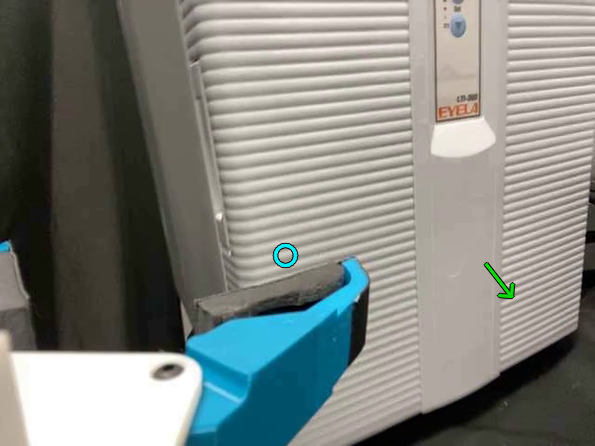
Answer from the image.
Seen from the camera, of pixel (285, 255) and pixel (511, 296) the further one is pixel (511, 296).
